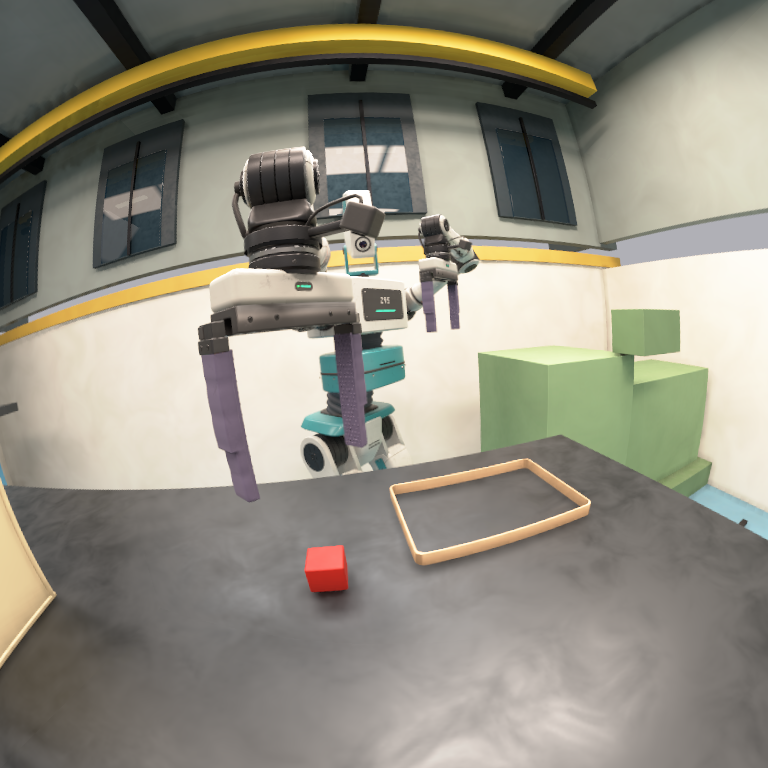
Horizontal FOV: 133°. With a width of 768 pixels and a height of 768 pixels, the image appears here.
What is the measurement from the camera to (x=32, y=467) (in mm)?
1763

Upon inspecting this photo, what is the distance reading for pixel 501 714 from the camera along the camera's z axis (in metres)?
0.123

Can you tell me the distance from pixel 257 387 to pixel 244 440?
193.2 cm

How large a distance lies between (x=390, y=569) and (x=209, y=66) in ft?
8.047

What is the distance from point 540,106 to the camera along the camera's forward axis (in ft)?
6.476

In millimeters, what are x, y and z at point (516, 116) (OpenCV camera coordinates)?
(1082, -2184, 1930)

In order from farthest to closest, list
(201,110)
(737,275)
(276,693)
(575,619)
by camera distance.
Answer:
(201,110)
(737,275)
(575,619)
(276,693)

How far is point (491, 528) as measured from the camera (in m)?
0.337

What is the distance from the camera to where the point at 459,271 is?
1.038 meters

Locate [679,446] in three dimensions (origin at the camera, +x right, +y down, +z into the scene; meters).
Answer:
(1.776, 0.376, 1.406)

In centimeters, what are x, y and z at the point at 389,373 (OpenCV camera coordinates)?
(1.7, -3.3, 102.9)

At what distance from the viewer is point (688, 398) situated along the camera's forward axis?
4.464ft

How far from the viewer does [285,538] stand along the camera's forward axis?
1.157ft

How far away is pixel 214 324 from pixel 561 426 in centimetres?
120.2

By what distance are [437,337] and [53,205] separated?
134.69 inches

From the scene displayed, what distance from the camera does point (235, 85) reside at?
5.278 feet

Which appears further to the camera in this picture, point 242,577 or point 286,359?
point 286,359

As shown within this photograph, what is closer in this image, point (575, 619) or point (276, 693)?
point (276, 693)

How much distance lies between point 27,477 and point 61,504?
3232 mm

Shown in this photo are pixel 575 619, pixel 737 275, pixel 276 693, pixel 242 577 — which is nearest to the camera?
pixel 276 693

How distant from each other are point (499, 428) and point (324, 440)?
0.864 metres

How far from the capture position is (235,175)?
177.0 cm

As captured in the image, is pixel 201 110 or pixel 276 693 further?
pixel 201 110
